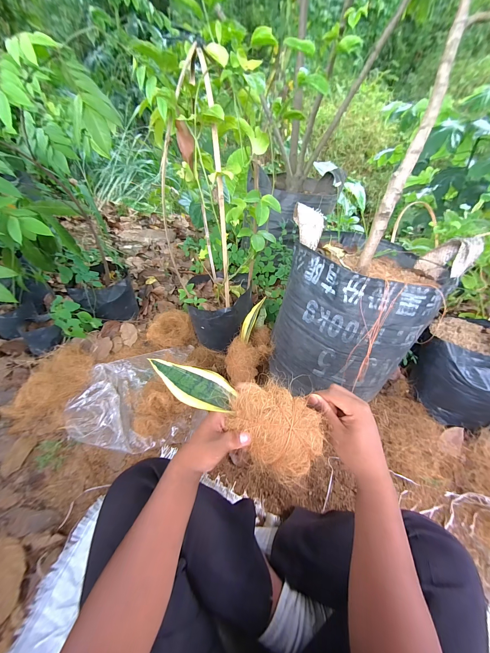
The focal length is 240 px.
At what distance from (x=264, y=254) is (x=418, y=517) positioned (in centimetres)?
88.5

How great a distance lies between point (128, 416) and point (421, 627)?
0.669 meters

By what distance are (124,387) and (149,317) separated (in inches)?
12.96

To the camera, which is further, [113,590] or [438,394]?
[438,394]

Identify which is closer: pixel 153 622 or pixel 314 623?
pixel 153 622

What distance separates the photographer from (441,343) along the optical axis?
0.632 metres

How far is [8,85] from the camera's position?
392mm

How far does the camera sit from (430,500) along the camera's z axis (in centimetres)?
56.4

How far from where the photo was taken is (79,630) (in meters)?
0.261

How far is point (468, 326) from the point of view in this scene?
28.28 inches

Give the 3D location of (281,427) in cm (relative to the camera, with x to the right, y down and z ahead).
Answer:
(4.2, 11.6, 27.4)

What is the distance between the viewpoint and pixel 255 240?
0.587 meters

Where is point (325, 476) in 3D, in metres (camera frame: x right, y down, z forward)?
(0.200, 0.371, 0.589)

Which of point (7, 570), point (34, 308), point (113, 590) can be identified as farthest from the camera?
point (34, 308)

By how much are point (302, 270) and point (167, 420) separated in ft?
1.727

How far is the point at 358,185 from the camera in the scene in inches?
50.36

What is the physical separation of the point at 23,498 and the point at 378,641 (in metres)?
0.713

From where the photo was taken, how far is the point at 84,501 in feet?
1.823

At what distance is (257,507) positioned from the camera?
1.854ft

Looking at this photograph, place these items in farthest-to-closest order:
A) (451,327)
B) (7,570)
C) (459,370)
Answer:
(451,327)
(459,370)
(7,570)

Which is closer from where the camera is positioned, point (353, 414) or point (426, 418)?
point (353, 414)

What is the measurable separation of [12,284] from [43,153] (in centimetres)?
42.4

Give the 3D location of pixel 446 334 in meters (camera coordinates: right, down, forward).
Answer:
(0.560, 0.022, 0.662)
